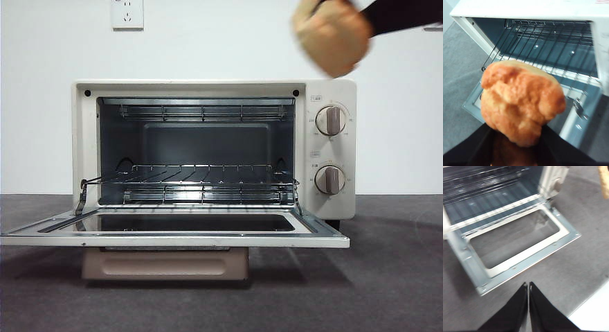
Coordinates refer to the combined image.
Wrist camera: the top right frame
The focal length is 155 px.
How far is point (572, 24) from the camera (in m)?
0.385
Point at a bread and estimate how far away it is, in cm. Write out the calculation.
Location: (521, 102)
Endpoints: (483, 75), (548, 120)
Size in pixels = sqrt((548 - 483)^2 + (120 - 75)^2) = 79 px
True size ≈ 4.5 cm
Depth = focal length * true size / size in pixels = 155 * 4.5 / 79 = 8.8 cm
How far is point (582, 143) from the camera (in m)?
0.281
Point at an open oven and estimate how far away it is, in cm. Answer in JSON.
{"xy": [538, 8], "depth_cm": 19.4}
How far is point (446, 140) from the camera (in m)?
0.436
